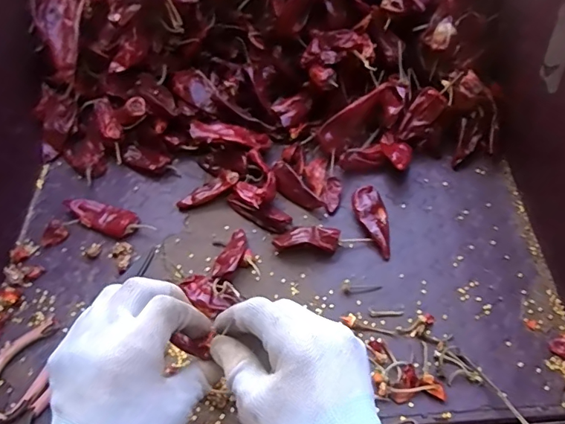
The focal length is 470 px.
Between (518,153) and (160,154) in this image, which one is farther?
(160,154)

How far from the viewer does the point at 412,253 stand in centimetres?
46.4

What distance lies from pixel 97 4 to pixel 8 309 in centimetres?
34.9

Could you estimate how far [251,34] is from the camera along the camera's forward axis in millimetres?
584

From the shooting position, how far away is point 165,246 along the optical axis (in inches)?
19.66

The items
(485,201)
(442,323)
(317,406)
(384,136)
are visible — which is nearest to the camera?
(317,406)

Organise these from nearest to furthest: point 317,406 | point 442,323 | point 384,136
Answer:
point 317,406 → point 442,323 → point 384,136

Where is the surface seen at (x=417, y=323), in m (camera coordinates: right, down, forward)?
(0.122, 0.102, 0.407)

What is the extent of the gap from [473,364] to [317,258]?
0.179 meters

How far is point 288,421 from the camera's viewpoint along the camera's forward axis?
0.811 ft

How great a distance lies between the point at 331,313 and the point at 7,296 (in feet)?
1.033

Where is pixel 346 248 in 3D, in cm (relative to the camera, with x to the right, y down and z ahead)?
(6.6, 3.9, 47.7)

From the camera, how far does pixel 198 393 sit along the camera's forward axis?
303 mm

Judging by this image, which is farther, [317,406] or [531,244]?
[531,244]

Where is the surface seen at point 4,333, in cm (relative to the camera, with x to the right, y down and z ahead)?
(-26.0, 11.7, 45.3)

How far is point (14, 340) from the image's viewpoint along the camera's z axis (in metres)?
0.443

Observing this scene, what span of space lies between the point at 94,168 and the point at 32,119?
0.104 metres

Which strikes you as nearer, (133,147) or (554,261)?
(554,261)

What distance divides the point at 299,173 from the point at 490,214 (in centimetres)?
20.9

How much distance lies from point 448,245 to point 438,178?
0.089 metres

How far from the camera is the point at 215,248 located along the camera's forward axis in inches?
19.45

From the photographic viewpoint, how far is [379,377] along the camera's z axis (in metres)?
0.374

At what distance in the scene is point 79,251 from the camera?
0.509m
